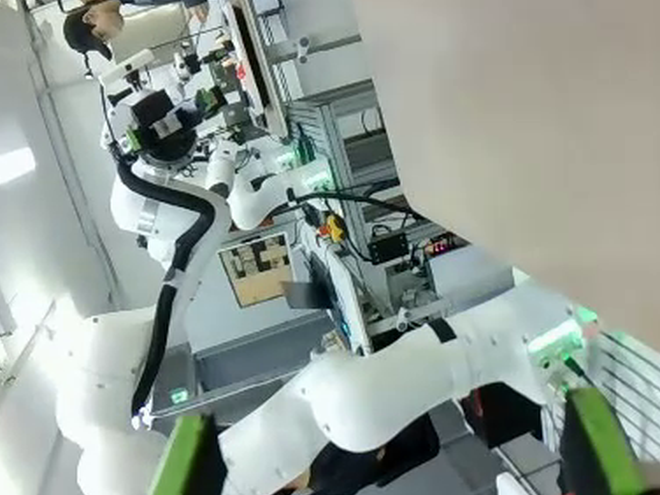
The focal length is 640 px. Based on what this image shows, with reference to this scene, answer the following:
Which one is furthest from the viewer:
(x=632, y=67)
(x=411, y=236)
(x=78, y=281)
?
(x=78, y=281)

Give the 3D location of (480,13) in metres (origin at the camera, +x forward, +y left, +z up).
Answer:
(0.546, -0.140, 0.216)

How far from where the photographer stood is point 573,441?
0.400 ft

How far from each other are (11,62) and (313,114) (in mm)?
3255

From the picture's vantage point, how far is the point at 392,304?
2.493 metres

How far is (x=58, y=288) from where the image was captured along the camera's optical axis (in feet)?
13.681

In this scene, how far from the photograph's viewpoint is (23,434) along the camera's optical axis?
9.578 feet

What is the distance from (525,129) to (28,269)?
12.504ft

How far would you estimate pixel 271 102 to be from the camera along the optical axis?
7.077ft

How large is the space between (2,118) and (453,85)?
405.7cm

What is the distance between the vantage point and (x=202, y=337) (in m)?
5.505

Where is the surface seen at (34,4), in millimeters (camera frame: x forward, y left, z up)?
(4589, 2464, 2021)

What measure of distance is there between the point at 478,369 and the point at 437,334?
2.93 inches

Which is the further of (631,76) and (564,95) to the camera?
(564,95)

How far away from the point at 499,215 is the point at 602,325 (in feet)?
0.813

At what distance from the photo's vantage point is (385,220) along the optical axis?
2499 millimetres

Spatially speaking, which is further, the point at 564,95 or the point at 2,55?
the point at 2,55

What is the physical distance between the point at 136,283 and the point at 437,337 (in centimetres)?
500.4

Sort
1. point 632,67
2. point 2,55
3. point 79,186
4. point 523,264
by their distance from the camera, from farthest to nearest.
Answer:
point 79,186, point 2,55, point 523,264, point 632,67

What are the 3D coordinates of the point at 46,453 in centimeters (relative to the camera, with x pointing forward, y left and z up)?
(310.3, 155.1, -114.3)

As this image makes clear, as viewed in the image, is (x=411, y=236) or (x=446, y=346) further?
(x=411, y=236)

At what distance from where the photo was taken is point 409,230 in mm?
2306

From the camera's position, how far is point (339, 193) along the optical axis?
2113 millimetres
